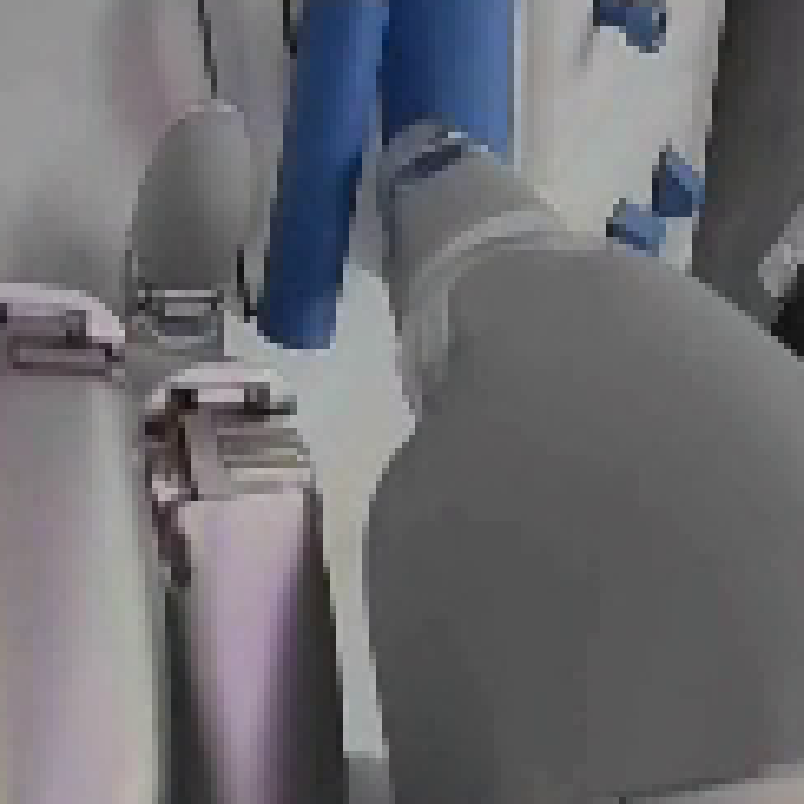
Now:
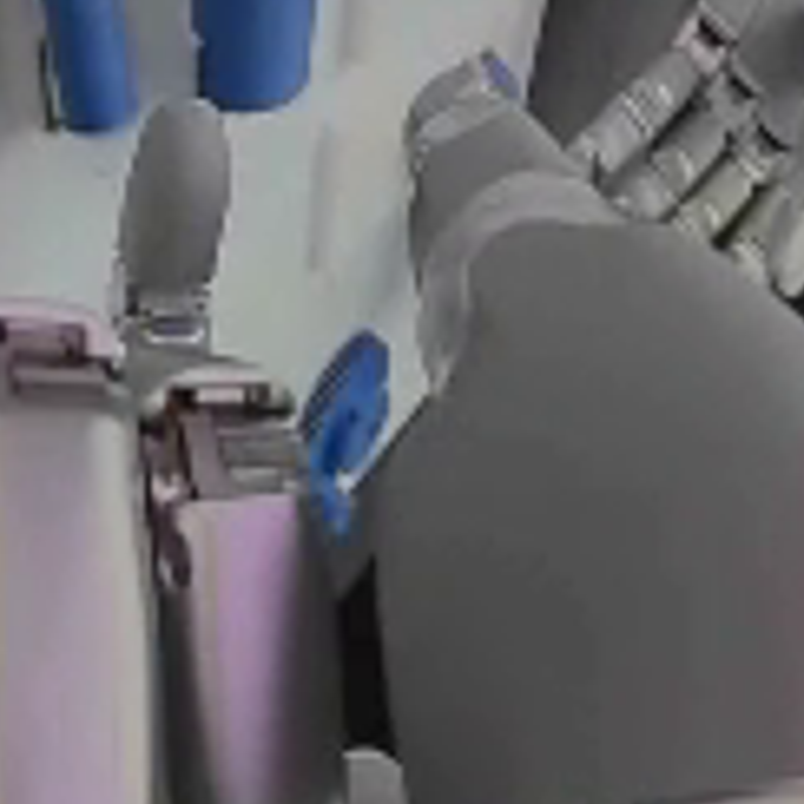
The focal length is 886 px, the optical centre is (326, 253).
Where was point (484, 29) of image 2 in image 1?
[661, 130]
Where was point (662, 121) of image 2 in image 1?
out of view
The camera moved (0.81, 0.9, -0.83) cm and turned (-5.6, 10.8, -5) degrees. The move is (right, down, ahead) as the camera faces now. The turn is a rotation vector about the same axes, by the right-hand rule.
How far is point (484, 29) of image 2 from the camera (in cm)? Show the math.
In image 1: (661, 130)
Lens distortion: too large to triangulate
Depth by eye ≈ 34.1 cm
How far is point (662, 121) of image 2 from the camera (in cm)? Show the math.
In image 1: out of view, so can't triangulate
Depth by eye ≈ 28.6 cm
